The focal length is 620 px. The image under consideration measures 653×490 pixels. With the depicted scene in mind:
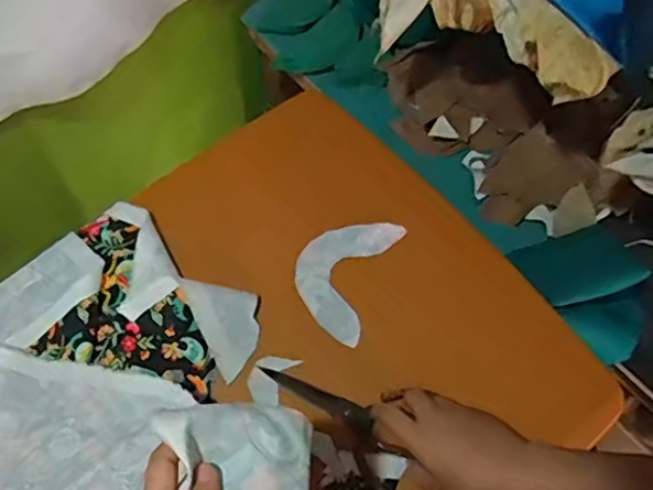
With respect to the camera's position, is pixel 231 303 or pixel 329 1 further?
pixel 329 1

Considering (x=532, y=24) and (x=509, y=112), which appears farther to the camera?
(x=509, y=112)

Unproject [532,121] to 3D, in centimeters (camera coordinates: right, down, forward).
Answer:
(24.6, -14.5, 79.5)

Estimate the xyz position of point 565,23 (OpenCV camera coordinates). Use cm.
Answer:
(18.8, -17.3, 53.2)

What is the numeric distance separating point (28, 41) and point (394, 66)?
0.433 meters

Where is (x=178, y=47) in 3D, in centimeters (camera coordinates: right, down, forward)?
(-21.8, -28.3, 93.4)

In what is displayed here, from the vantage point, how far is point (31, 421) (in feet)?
1.767

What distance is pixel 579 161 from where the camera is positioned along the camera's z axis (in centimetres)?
74.9

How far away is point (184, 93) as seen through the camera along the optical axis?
0.983m

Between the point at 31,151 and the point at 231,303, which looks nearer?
the point at 231,303

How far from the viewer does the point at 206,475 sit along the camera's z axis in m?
0.328

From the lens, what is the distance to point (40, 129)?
862 mm

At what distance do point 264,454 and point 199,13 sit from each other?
745 mm

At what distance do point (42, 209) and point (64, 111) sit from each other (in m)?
0.170

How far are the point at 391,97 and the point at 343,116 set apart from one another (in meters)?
0.152

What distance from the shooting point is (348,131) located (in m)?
0.679

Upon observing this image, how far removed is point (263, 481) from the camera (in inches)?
13.22

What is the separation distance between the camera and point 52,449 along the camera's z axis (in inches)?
20.73

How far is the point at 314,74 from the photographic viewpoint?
2.756 ft

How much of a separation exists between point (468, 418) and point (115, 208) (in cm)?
41.2

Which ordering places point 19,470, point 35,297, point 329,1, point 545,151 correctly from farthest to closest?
point 329,1 → point 545,151 → point 35,297 → point 19,470

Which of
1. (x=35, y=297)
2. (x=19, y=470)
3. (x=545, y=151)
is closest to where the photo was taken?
(x=19, y=470)

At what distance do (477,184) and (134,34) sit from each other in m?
0.468
